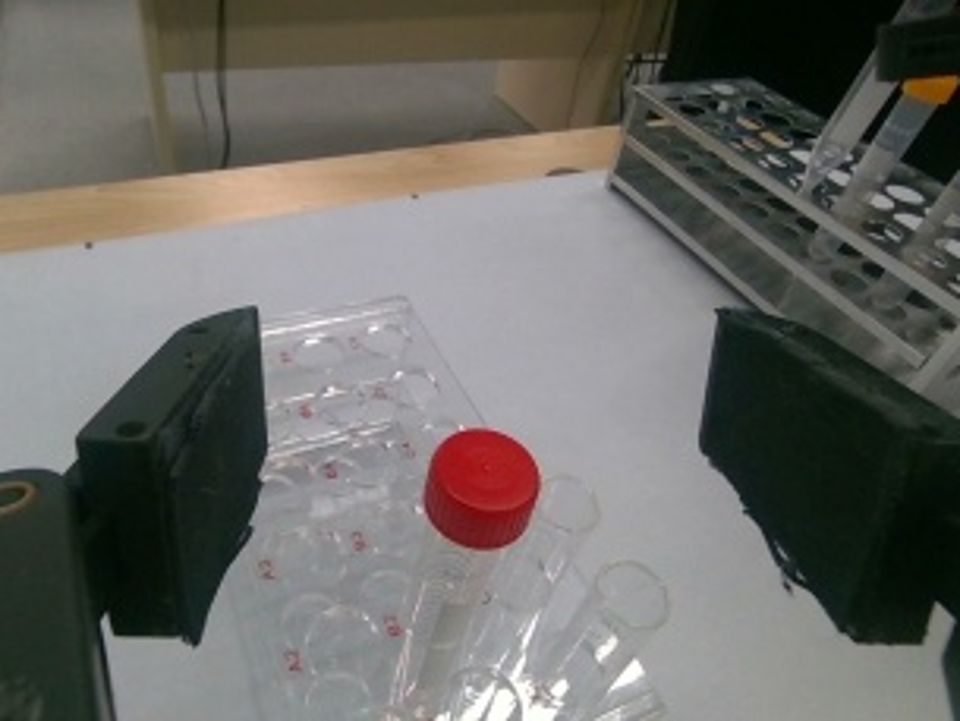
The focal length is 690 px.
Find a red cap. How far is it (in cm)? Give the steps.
Pixel: (483, 486)
Endpoints: (462, 542), (499, 431)
Size in pixels = √((499 − 462)² + (542 − 431)²) = 117 px
Physical size ≈ 2.2 cm
Distance = focal length × physical size / size in pixels = 690 × 2.2 / 117 = 13.0 cm
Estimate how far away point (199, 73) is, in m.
1.476
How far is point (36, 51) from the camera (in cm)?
230.5
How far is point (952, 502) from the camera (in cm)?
6.9
